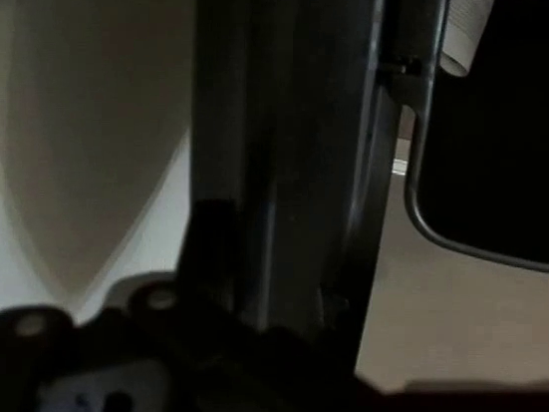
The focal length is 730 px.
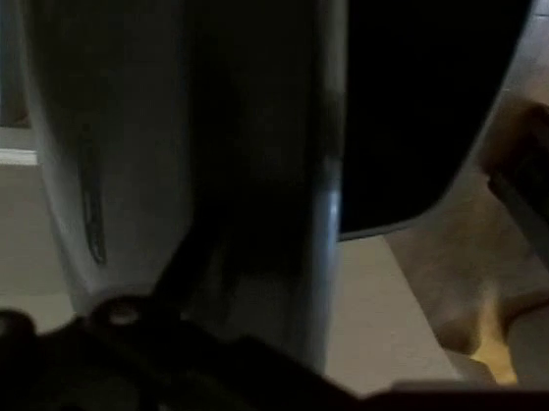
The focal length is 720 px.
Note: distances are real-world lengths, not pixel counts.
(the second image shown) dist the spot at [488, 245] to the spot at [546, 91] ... 32.0 cm
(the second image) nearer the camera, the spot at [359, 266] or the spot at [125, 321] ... the spot at [125, 321]
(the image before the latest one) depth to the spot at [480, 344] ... 75.2 cm
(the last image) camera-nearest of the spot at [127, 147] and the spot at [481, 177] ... the spot at [127, 147]
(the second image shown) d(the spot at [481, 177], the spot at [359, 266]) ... 44.8 cm
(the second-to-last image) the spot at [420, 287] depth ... 81.1 cm
